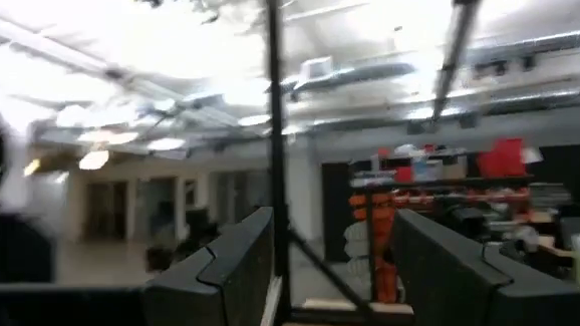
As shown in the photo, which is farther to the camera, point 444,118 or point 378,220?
point 444,118

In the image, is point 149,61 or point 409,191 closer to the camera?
point 409,191

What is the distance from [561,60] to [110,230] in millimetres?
6823

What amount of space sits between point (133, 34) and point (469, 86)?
14.342 ft

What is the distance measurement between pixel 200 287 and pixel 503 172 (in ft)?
8.279

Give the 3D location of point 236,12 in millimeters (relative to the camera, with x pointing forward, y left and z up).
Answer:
(3244, 534, 1509)

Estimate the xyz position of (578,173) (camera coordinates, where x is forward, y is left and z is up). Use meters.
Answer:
(3.973, -3.691, -0.128)

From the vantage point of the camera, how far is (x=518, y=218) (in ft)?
6.673

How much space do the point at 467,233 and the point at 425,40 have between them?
3670mm

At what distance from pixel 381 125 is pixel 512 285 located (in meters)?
5.384

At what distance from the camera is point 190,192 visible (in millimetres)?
5300

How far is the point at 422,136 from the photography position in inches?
195.86

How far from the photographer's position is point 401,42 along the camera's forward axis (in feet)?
12.189

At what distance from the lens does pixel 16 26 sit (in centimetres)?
332.5

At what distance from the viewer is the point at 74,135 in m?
5.161

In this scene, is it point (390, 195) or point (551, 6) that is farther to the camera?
point (551, 6)

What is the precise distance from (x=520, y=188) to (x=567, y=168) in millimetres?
2849

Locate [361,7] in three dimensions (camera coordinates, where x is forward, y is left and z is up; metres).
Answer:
(3.200, -0.721, 1.557)

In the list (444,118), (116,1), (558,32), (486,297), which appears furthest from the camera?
(444,118)

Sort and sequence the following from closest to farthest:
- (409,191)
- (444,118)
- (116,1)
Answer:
(409,191) → (116,1) → (444,118)

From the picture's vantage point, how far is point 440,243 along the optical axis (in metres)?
0.075

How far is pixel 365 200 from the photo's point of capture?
8.882ft

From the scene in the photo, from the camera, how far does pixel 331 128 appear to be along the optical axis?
5379mm
